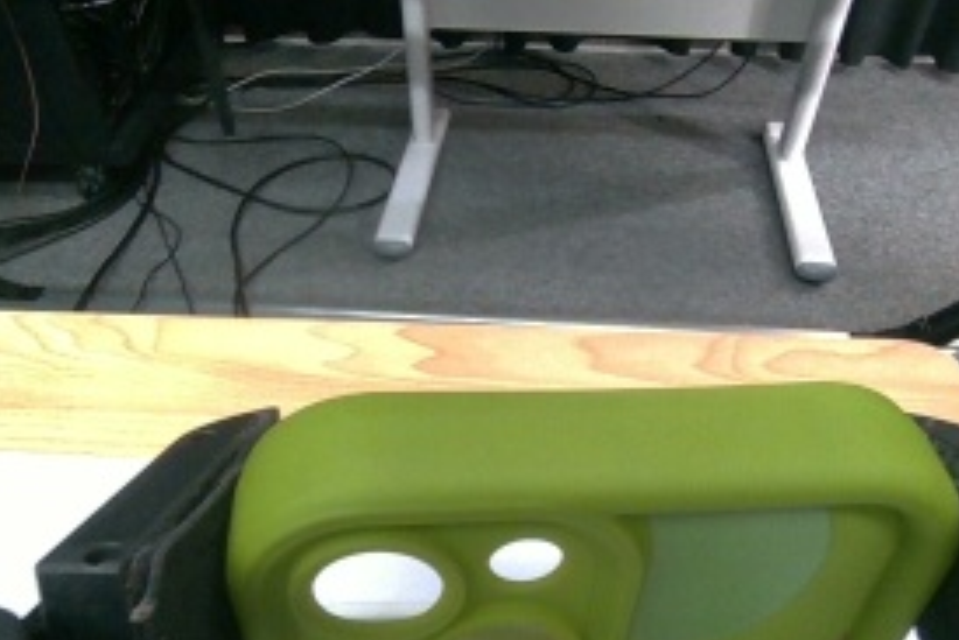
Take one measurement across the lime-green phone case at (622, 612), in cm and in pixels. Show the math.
Physical size ≈ 7.1 cm
Endpoints: (243, 620), (922, 606)
Size in the image = √((922 - 243)² + (620 - 606)²) = 679 px
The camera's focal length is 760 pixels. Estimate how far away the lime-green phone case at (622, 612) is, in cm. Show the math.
Distance from the camera = focal length · physical size / size in the image = 760 · 7.1 / 679 = 7.9 cm
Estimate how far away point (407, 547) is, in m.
0.072
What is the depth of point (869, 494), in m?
0.073
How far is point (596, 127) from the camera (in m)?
1.667
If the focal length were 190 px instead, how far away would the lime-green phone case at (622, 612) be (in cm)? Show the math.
Distance from the camera = focal length · physical size / size in the image = 190 · 7.1 / 679 = 2.0 cm
